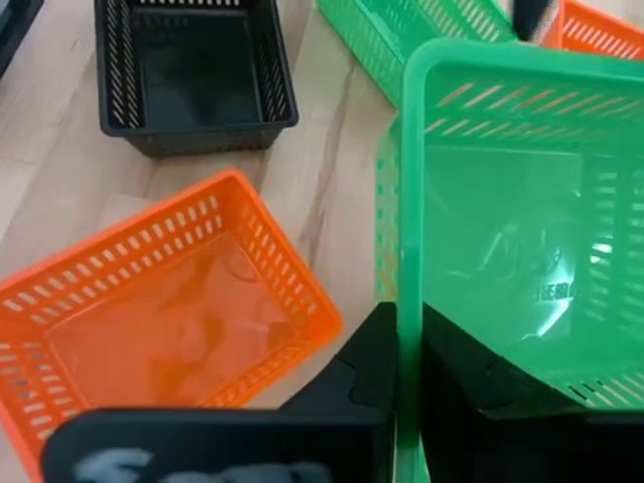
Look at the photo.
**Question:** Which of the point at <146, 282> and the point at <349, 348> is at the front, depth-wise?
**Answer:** It's the point at <349, 348>.

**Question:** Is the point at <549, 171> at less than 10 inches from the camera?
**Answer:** Yes.

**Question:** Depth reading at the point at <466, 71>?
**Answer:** Maybe 3.5 inches.

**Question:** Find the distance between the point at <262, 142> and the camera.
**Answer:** The depth is 12.0 inches.

